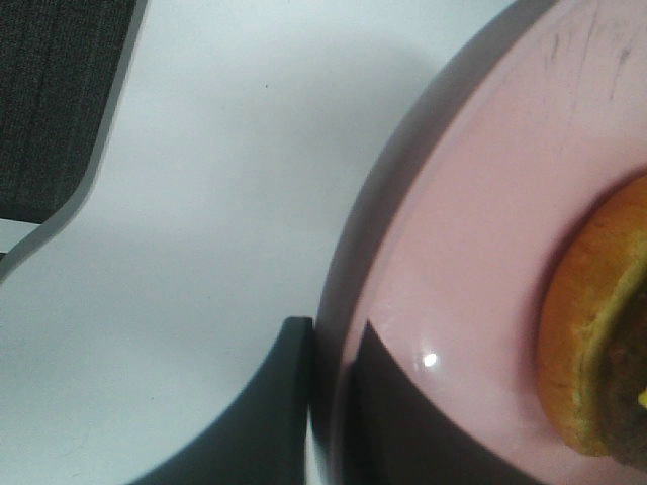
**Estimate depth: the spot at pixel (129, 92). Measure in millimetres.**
Somewhere near 207 millimetres.

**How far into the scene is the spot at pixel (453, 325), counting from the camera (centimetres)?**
About 12.7 centimetres.

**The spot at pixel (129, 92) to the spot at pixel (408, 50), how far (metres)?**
0.145 metres or so.

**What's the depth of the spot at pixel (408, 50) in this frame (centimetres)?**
Estimated at 27.0 centimetres.

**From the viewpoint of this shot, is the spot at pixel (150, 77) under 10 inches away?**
yes

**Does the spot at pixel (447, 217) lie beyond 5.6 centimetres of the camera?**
yes

